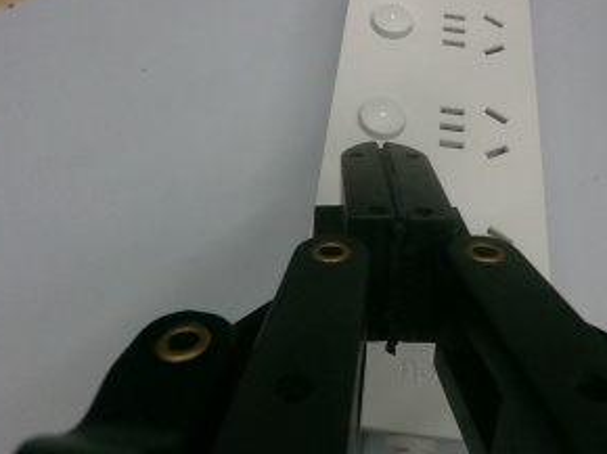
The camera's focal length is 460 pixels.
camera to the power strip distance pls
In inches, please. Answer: 6.1
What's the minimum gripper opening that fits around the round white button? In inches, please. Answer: 0.6
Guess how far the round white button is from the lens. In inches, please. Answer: 5.6
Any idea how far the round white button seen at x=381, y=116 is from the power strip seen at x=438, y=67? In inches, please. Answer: 1.2
